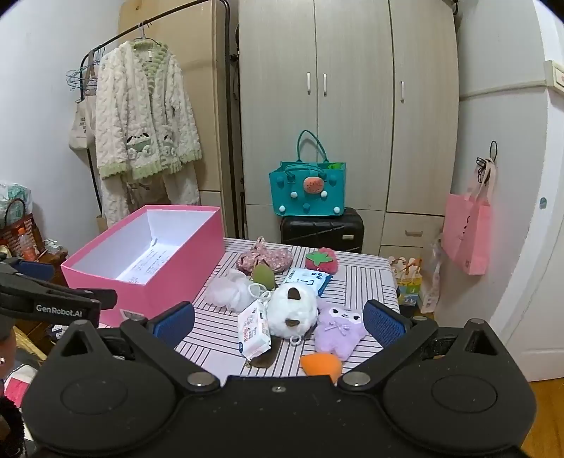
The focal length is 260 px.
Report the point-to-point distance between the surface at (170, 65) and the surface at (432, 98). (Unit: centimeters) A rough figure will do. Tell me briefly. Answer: About 123 cm, straight-line.
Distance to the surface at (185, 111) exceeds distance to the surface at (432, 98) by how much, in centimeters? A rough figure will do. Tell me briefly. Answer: That's about 18 cm.
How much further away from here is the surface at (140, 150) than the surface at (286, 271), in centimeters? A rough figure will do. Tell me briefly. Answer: Around 41 cm deeper.
